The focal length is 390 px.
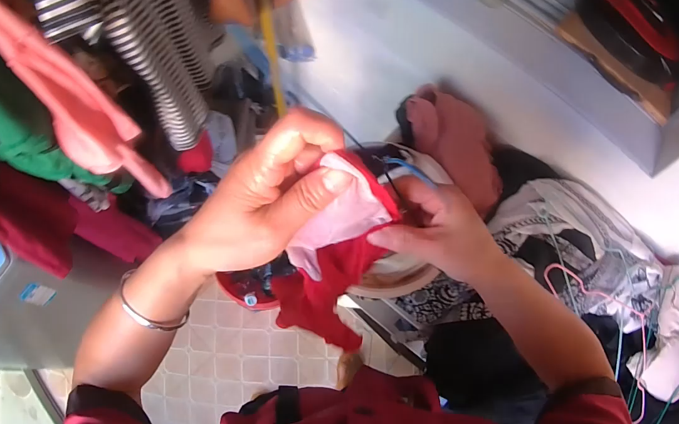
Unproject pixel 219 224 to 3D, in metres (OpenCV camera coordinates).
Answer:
(-0.067, 0.008, 0.211)

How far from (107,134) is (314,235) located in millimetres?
346

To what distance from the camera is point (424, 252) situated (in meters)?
0.288

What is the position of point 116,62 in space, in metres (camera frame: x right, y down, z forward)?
(-0.289, -0.179, 0.407)

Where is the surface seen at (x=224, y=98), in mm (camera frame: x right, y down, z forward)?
(-412, -395, 1289)

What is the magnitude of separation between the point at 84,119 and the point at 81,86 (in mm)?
48

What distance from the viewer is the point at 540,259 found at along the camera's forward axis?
0.569m

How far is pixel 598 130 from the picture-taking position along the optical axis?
0.523m

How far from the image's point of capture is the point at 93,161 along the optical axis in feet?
1.440

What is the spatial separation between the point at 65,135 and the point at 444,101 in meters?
0.610

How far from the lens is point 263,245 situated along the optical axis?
8.40 inches

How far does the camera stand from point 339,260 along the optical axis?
0.306m

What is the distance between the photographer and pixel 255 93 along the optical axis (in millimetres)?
1225

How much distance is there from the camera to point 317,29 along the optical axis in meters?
0.895

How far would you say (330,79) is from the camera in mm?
1030
